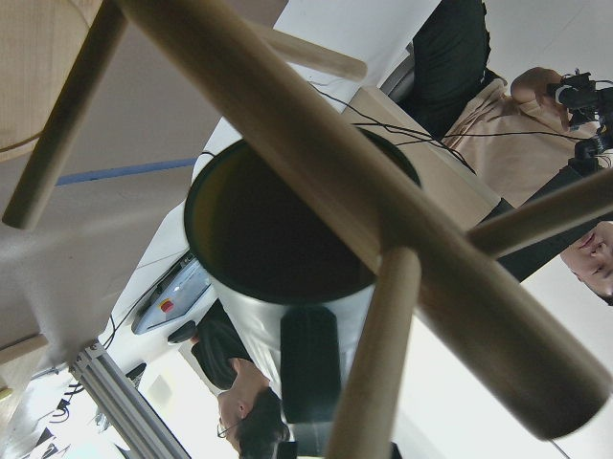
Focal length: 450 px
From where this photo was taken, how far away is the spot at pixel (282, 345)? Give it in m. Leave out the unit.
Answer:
0.131
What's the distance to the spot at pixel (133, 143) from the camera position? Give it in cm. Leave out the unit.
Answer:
39.4
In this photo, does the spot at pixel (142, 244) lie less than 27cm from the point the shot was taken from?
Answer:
no
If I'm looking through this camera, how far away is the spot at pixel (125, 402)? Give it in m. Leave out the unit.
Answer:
0.646
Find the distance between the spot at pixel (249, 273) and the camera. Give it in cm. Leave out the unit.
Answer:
17.6
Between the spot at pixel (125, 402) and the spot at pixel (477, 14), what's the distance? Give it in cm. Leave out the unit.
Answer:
113.7
